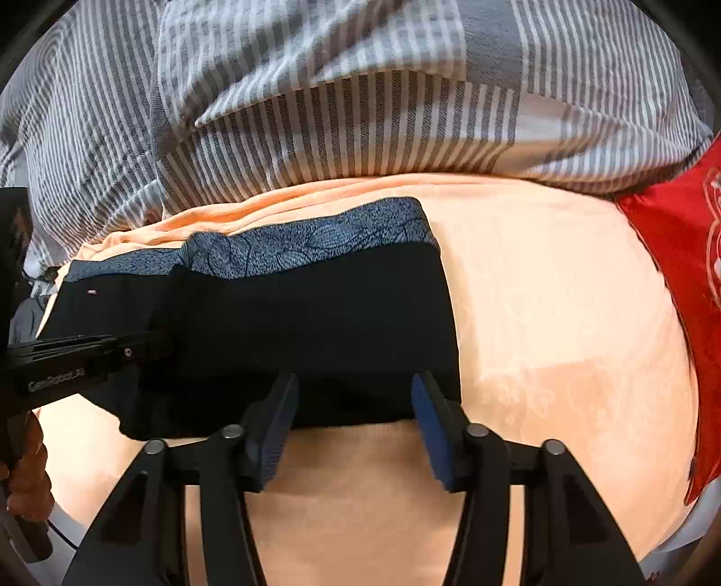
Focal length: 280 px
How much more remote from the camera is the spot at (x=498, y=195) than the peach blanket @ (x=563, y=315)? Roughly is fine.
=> 63 millimetres
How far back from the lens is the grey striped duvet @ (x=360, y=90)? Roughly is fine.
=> 177 millimetres
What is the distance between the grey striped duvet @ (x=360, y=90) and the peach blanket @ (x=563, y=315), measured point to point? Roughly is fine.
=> 250 millimetres
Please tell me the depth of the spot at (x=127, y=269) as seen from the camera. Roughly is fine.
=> 257 millimetres
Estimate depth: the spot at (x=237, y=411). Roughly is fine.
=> 168 millimetres
